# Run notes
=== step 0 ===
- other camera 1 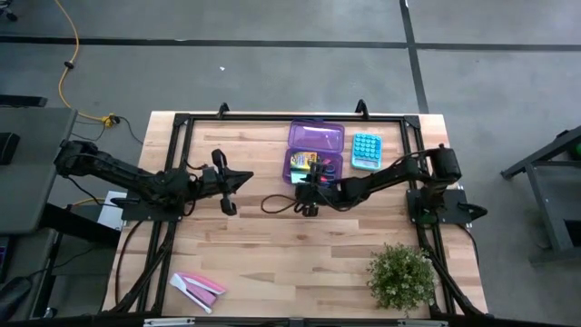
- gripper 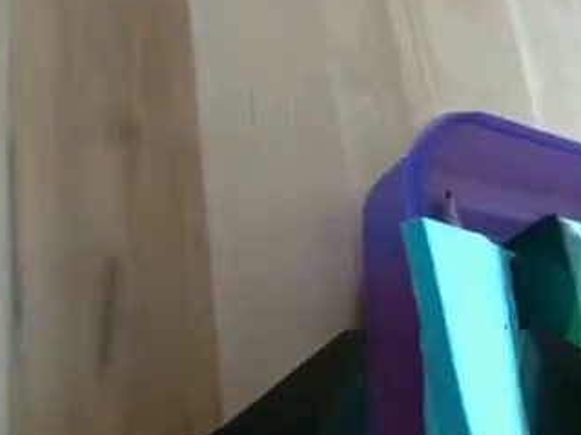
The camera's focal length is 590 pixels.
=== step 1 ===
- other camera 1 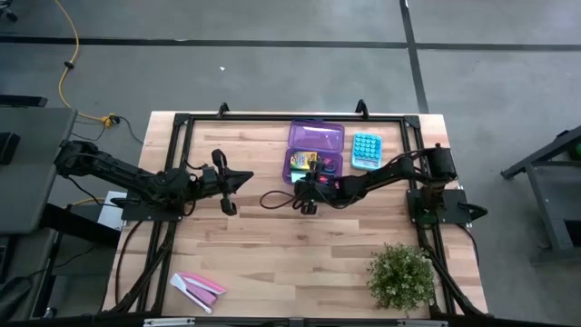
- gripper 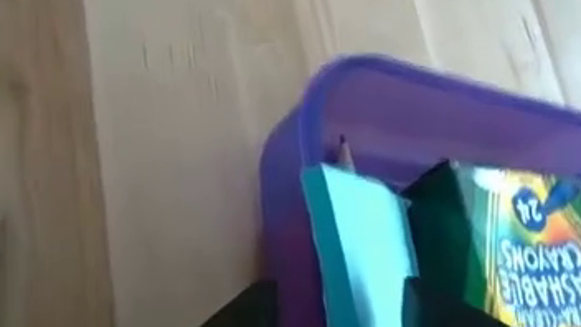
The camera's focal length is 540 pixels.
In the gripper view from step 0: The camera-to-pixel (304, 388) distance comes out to 7.8 centimeters.
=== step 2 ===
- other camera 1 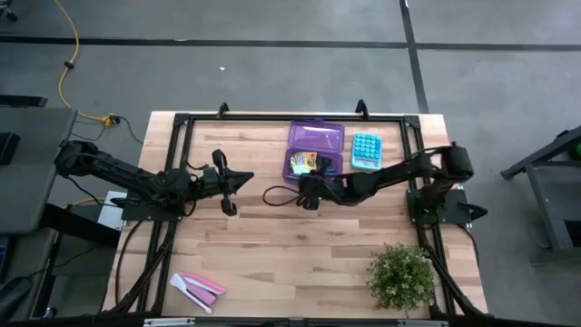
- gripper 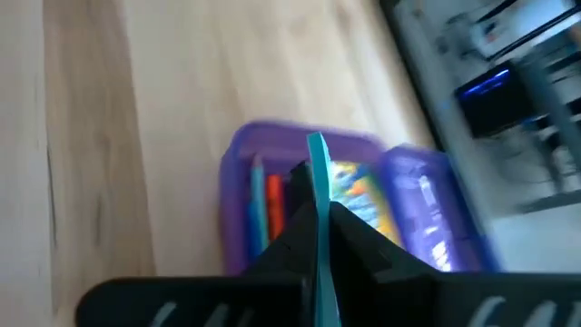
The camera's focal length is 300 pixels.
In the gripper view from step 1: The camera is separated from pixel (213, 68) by 16.6 centimeters.
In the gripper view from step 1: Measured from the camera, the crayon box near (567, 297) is 15.9 centimeters away.
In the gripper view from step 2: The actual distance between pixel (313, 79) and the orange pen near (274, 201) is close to 14.0 centimeters.
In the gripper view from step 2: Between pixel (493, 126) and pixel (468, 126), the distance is 20.2 centimeters.
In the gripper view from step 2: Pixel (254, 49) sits 25.5 centimeters from the camera.
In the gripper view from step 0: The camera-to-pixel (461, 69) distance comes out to 21.6 centimeters.
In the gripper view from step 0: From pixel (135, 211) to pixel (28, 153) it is 2.6 centimeters.
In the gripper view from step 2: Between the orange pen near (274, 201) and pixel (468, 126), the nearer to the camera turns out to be the orange pen near (274, 201).
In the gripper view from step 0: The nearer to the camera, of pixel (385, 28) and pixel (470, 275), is pixel (470, 275).
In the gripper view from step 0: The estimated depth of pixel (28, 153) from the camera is 14.7 centimeters.
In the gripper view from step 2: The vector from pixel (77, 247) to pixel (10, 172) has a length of 4.7 centimeters.
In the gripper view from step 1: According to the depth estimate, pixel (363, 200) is 13.2 centimeters from the camera.
